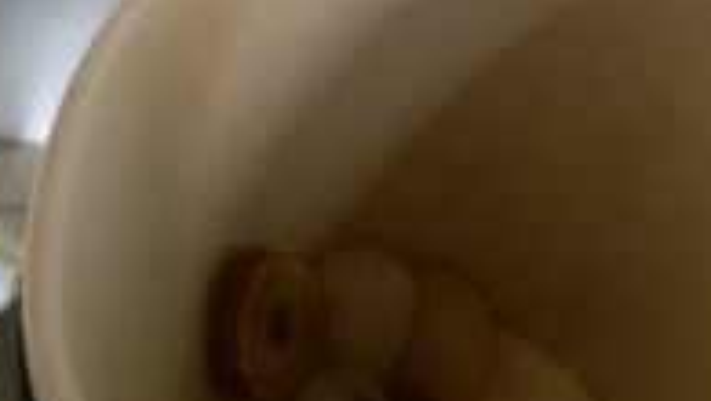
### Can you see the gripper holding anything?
No, there is no clear view of a gripper holding anything in this photo.

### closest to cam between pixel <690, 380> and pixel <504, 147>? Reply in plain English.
Should be pixel <690, 380>.

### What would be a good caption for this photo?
A dim, close-up look inside a pale, round container with a brown ring-like object and some pale rounded shapes in it.

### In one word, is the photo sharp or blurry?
Blurry

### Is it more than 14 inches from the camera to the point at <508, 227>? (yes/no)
no

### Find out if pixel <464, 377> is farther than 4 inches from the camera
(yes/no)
yes

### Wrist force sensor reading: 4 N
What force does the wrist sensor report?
The wrist sensor reports a force of 4 N.

